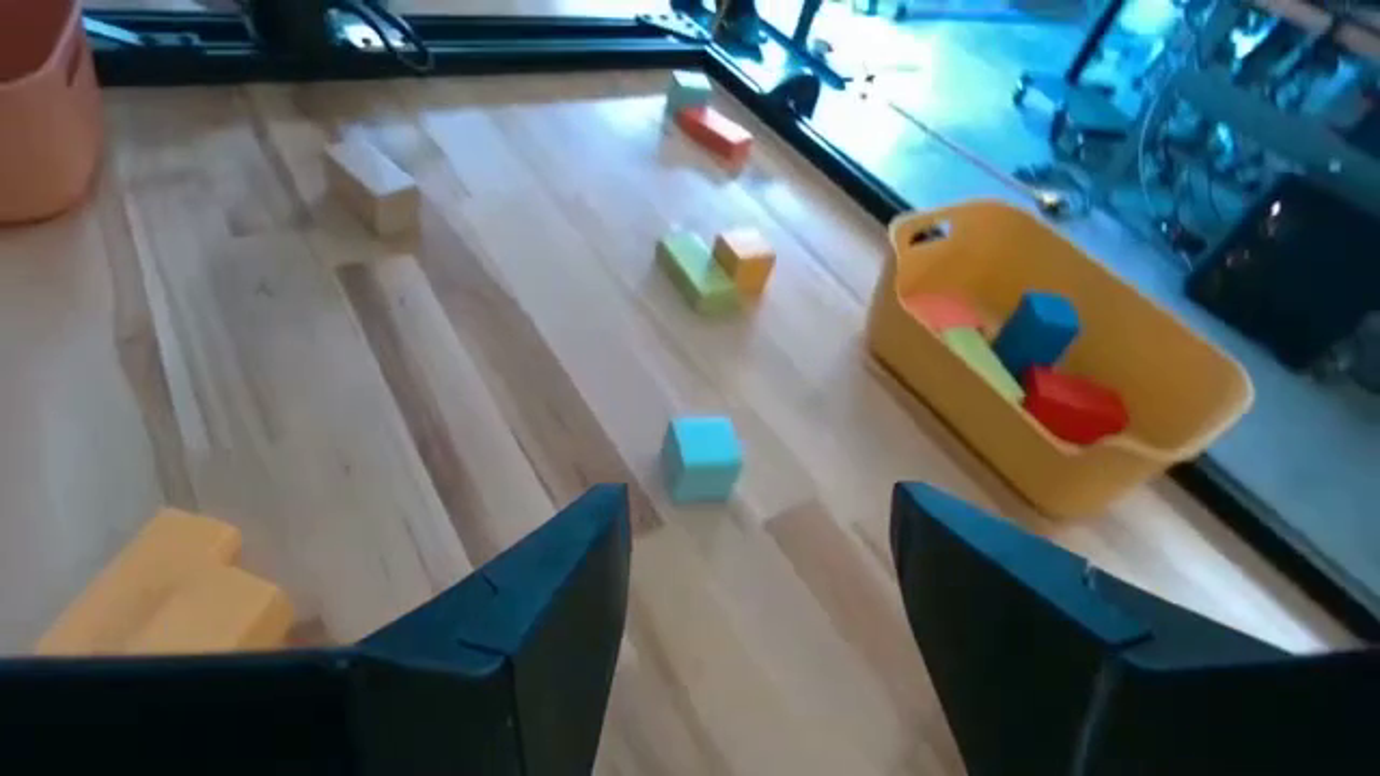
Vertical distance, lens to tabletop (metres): 0.279
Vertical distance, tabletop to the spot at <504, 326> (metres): 0.000
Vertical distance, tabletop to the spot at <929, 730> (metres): 0.000
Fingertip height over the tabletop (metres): 0.193
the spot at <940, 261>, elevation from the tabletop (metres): 0.041
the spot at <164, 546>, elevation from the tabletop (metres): 0.016
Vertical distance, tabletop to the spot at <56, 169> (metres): 0.021
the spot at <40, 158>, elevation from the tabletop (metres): 0.029
